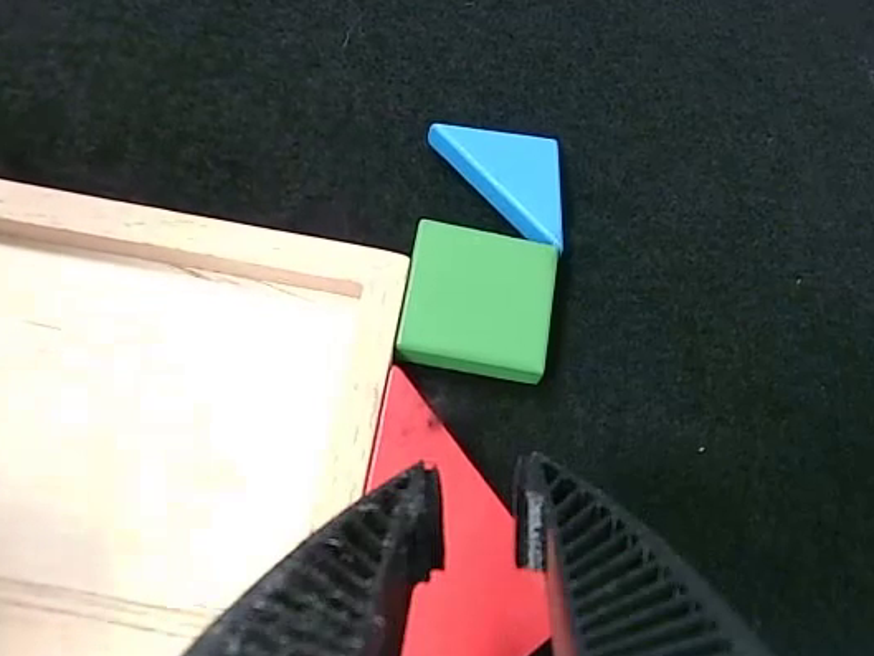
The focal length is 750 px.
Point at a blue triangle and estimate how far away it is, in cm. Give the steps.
Position in the image: (514, 174)
Edges: (484, 199), (544, 138)
Size in pixels = sqrt((544 - 484)^2 + (199 - 138)^2) = 86 px
True size: about 2.3 cm
Distance = focal length * true size / size in pixels = 750 * 2.3 / 86 = 20.1 cm
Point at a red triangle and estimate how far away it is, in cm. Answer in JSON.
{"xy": [479, 622], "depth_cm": 15.8}
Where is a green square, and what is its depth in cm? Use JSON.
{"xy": [479, 303], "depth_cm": 17.9}
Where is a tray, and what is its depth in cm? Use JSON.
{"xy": [199, 247], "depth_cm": 17.6}
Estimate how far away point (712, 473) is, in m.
0.181
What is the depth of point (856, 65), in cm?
23.6
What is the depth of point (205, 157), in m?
0.192
